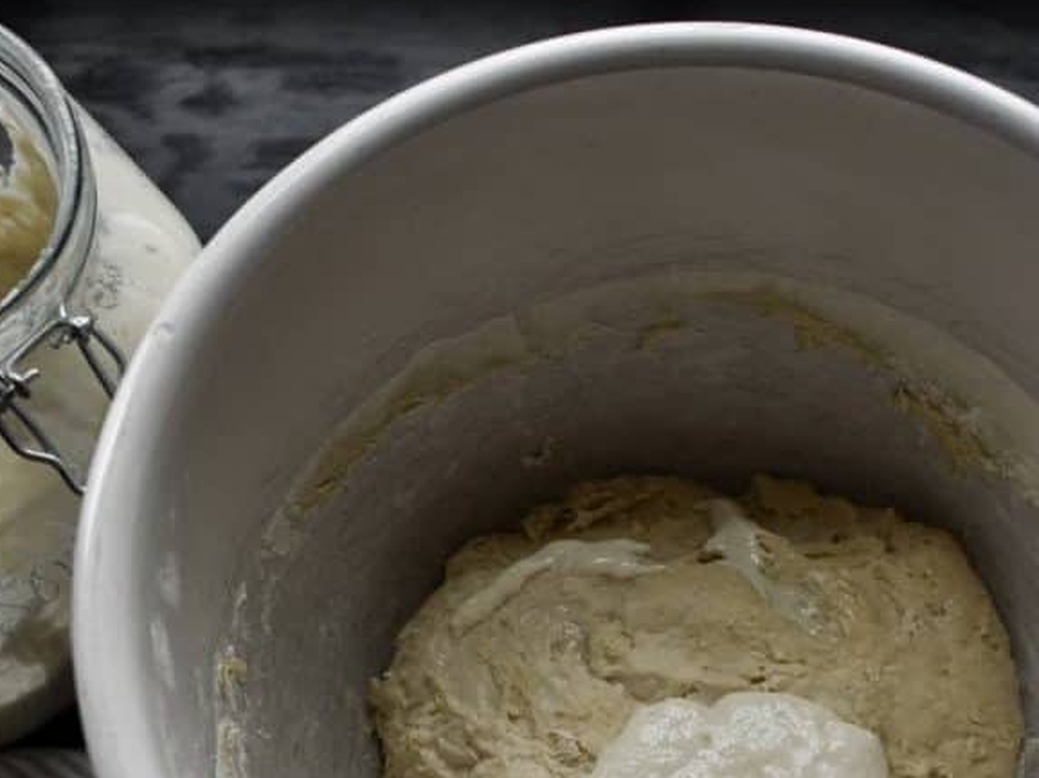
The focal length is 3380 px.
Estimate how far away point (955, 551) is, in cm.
97.3
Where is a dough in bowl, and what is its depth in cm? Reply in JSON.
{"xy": [667, 640], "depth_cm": 97.6}
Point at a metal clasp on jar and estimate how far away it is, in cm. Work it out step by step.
Pixel: (20, 388)
Endpoints: (15, 451), (90, 314)
Span in the image = sqrt((90 - 15)^2 + (451 - 314)^2) = 156 px
Real span ≈ 4.3 cm
Distance = focal length * real span / span in the image = 3380 * 4.3 / 156 = 93.2 cm
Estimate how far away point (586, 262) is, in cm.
95.0
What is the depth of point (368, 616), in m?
0.994
